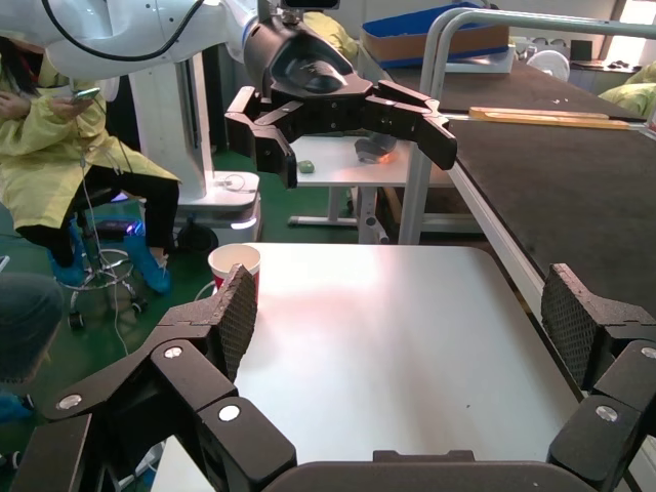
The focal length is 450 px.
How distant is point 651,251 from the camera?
0.570 meters

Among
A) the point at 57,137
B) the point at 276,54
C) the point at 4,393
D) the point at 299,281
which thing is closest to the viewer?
the point at 276,54

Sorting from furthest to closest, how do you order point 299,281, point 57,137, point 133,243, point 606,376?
point 133,243 > point 57,137 > point 299,281 > point 606,376

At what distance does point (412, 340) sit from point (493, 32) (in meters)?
1.393

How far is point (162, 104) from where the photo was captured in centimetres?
220.7

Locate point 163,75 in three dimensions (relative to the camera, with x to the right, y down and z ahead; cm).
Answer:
(-75.3, -78.7, 213.4)

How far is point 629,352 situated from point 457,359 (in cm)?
66.5

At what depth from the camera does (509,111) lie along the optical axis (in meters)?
1.142

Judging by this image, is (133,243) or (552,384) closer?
(552,384)

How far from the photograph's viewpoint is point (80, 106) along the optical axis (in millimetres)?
1731

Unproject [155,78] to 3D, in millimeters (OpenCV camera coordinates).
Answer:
(-792, -775, 2141)

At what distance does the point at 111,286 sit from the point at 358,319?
1.671 m

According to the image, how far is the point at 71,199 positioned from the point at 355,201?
5.337 feet

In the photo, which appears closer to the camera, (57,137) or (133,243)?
(57,137)

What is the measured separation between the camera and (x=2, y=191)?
5.709ft

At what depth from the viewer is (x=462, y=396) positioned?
0.659 m

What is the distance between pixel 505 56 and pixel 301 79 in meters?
1.648

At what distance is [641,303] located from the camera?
1.558ft

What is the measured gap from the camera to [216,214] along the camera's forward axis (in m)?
2.563

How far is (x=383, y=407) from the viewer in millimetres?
651

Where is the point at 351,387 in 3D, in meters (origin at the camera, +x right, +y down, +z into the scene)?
(0.036, 0.218, 0.683)

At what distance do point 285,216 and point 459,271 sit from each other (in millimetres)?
2116

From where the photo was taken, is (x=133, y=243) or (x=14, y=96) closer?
(x=14, y=96)
